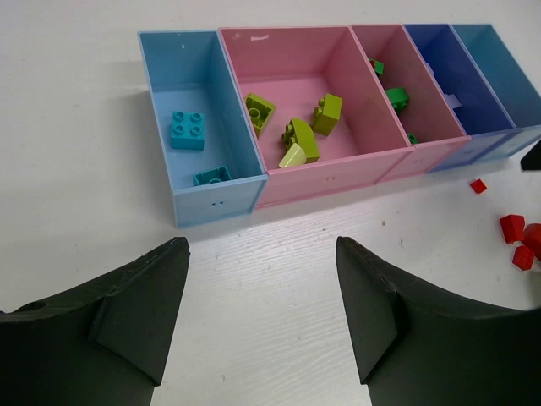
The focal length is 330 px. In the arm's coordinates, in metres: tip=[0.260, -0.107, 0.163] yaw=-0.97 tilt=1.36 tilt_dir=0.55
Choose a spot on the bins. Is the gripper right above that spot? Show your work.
Bins: pixel (215, 199)
Where the gripper would land: (226, 305)
Error right in the image ≈ -0.018 m
Error up in the image ≈ 0.072 m
Image right, in the arm's axes = (cos(yaw), sin(yaw)) = (cos(-0.97), sin(-0.97)) = (0.565, -0.825)
Image up, in the arm's axes = (-sin(yaw), cos(yaw)) = (0.825, 0.565)
Move = error right * image right + error up * image up = -0.018 * (0.565, -0.825) + 0.072 * (0.825, 0.565) = (0.049, 0.056) m
Target = tip + move = (0.260, -0.107) + (0.049, 0.056) = (0.309, -0.051) m
Distance to move = sqrt(0.049^2 + 0.056^2) = 0.074 m
Lined up (within 0.02 m)? 0.074 >= 0.02, so no
